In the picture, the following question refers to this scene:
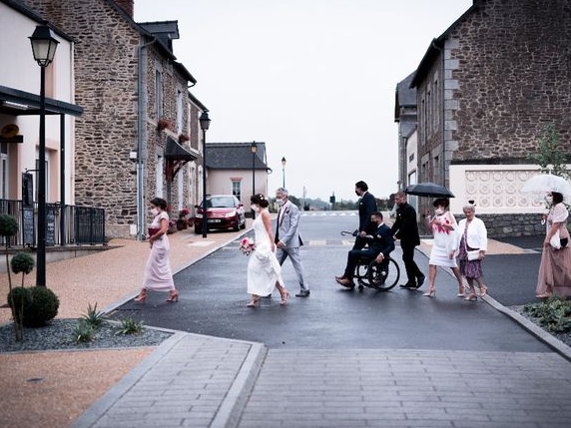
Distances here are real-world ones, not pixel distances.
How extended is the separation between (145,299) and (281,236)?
2802 mm

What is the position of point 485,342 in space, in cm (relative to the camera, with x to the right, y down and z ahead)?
(230, 148, 813)

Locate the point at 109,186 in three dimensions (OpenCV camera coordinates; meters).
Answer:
(-6.35, -1.01, 25.69)

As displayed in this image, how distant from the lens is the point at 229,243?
24063 mm

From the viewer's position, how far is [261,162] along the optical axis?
58.0 m

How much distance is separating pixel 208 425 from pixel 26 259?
15.9 ft

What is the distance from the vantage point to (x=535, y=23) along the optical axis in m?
25.1

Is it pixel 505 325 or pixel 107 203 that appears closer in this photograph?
pixel 505 325

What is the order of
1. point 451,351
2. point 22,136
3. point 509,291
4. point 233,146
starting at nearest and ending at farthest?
point 451,351 → point 509,291 → point 22,136 → point 233,146

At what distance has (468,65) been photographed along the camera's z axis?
25.2m

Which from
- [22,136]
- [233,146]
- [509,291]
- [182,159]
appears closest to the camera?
[509,291]

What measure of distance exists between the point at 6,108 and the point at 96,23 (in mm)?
8706

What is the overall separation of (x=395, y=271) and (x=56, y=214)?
9.05 metres

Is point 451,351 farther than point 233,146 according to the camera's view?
No

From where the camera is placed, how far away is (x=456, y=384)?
20.5 ft

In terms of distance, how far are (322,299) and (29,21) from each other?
1369 cm

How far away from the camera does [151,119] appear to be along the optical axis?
86.6 feet

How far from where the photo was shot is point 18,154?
19.5 meters

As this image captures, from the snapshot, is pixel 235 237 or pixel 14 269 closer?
pixel 14 269

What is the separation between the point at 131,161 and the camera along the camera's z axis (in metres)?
25.7

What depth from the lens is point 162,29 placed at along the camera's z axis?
3094cm

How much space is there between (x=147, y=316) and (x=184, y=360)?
10.8 feet

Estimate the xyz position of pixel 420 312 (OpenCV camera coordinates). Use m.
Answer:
(1.97, 1.44, 10.30)
